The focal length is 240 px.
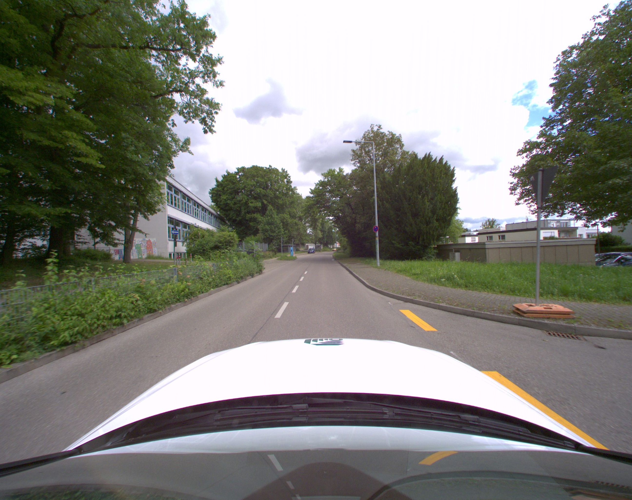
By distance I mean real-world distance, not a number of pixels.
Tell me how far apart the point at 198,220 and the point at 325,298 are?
36.7 meters

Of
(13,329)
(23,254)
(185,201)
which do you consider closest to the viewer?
(13,329)

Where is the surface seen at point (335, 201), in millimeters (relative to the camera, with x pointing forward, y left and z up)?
(31200, -2040, 6134)

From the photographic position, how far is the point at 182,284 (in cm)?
677

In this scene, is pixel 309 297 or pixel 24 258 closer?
pixel 309 297

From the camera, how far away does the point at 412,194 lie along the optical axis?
1695 centimetres

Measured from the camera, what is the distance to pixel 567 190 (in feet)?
34.8

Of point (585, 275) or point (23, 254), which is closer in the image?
point (585, 275)

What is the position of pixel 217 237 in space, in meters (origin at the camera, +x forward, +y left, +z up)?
(26.34, 11.49, 1.26)

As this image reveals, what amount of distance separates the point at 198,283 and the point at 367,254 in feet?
89.5

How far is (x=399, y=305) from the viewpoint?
6.41 metres

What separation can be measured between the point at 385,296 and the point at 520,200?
29.9 meters

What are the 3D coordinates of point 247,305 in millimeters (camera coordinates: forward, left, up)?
(6543, 2019, -1552)

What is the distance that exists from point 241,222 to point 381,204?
1632 inches

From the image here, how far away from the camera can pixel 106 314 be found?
13.5 feet

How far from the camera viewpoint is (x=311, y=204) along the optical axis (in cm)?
2821

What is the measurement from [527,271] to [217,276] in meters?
11.0

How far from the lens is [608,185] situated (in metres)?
8.45

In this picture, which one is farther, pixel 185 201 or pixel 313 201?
pixel 185 201

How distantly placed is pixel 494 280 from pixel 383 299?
3649 millimetres

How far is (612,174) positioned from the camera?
29.0ft

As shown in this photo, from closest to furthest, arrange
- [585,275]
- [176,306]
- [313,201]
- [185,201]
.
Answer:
[176,306]
[585,275]
[313,201]
[185,201]

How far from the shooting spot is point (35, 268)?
10.8 meters
